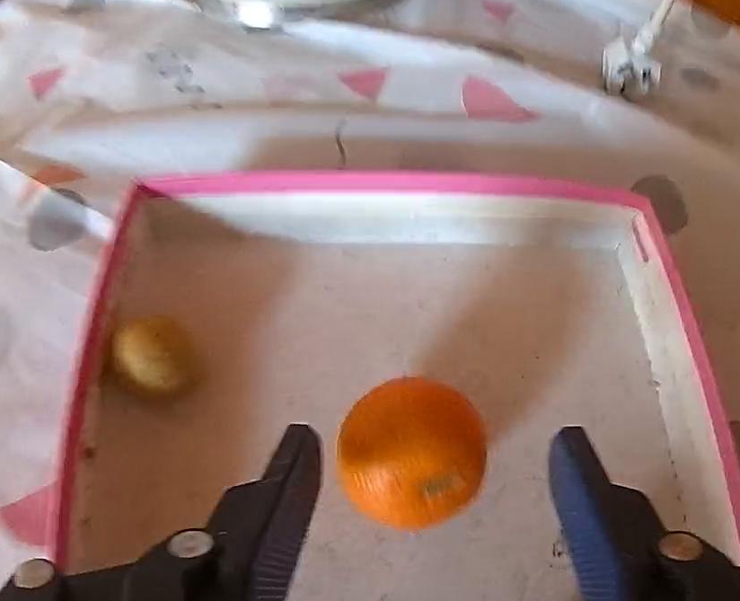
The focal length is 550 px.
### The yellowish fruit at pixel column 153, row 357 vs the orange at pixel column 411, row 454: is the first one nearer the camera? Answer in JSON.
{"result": false}

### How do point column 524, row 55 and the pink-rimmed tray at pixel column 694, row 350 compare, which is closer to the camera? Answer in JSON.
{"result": "pink-rimmed tray at pixel column 694, row 350"}

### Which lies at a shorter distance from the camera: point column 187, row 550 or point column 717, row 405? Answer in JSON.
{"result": "point column 187, row 550"}

